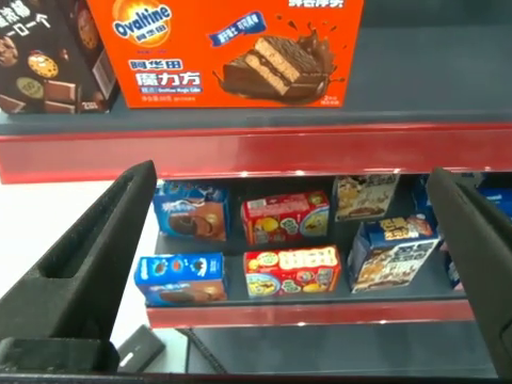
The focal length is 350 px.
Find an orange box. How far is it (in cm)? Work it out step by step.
Position in the image: (222, 53)
Edge pixels: (109, 53), (352, 53)
Apparent span = 352 - 109 = 243 px
True span ≈ 11.9 cm
Depth = focal length · true span / apparent span = 350 · 11.9 / 243 = 17.1 cm
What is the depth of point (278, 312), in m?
0.444
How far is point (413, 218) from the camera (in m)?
0.382
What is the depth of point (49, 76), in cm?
17.8
